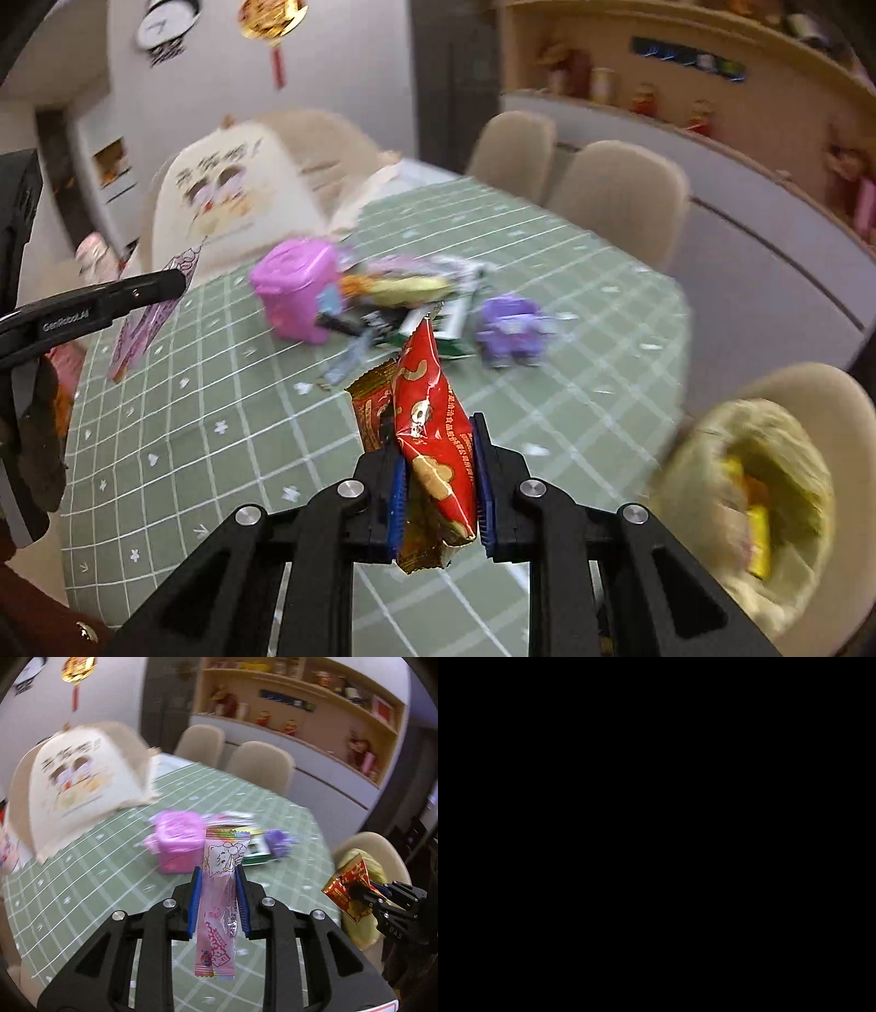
Q: The long pink candy wrapper at pixel (219, 902) vs the spot at (232, 770): is the first one farther from the camera?
A: no
Q: Is it the spot at (111, 722) or the green checked table at pixel (95, 875) that's farther from the camera?
A: spot at (111, 722)
Q: Camera-to-spot at (145, 881) range? Answer in cm. Round it. Number only.
A: 28
Q: Which object, the spot at (128, 705) or the spot at (162, 930), has more distance to the camera?
A: spot at (128, 705)
Q: In three-dimensional space, how far apart are the spot at (145, 881) and the long pink candy wrapper at pixel (219, 902)? Answer in cm. Round it. Number only.
A: 22
Q: For this image, determine the depth of the spot at (220, 736). Answer in cm. Round it. Number only.
A: 107
Q: Judge whether the spot at (311, 762) lies more than 51 centimetres away from the camera.
A: yes
